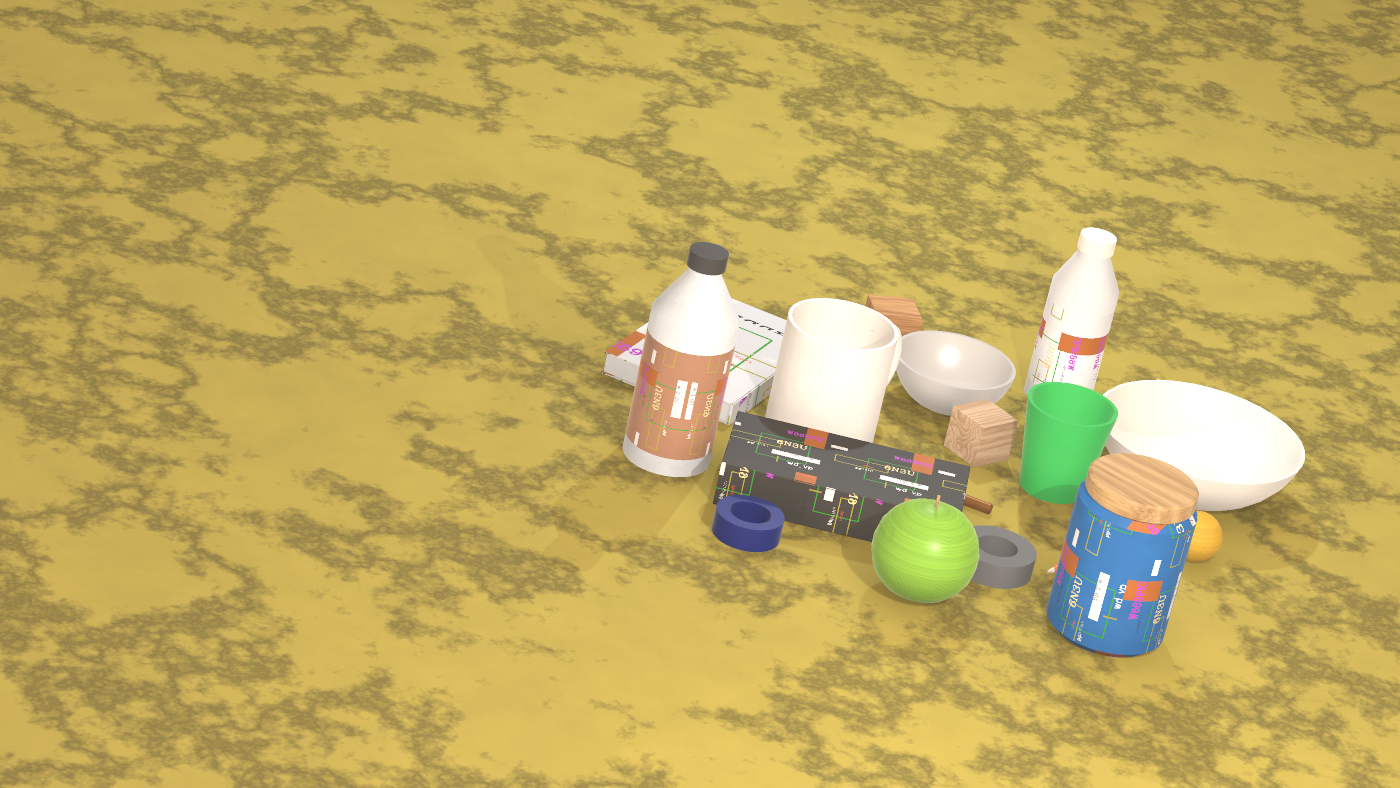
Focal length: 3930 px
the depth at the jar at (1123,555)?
approx. 285 cm
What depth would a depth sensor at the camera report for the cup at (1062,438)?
approx. 306 cm
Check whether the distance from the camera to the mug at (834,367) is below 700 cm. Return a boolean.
true
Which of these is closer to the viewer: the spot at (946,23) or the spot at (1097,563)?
the spot at (1097,563)
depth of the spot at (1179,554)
approx. 286 cm
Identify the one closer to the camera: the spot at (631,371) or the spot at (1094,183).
the spot at (631,371)
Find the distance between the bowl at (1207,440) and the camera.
approx. 321 cm
